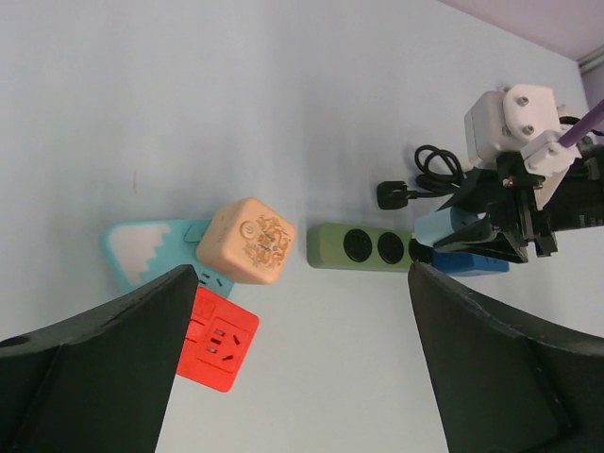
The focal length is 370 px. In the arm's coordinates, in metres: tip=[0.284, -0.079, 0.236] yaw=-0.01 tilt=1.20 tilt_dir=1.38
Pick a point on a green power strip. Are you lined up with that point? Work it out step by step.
Green power strip: at (336, 245)
Where the gripper would land, going straight down: (226, 301)
Offset right in the image ≈ 0.130 m
Offset up in the image ≈ 0.069 m
Image right, in the arm's axes = (cos(yaw), sin(yaw)) = (cos(-0.01), sin(-0.01)) = (1.000, -0.010)
Image up, in the arm's axes = (-sin(yaw), cos(yaw)) = (0.010, 1.000)
Move = offset right × image right + offset up × image up = 0.130 × (1.000, -0.010) + 0.069 × (0.010, 1.000) = (0.131, 0.068) m
Goal = tip + move = (0.284, -0.079) + (0.131, 0.068) = (0.415, -0.011) m
Distance to move = √(0.131² + 0.068²) = 0.148 m
Lined up (within 0.02 m)? 0.148 ≥ 0.02, so no
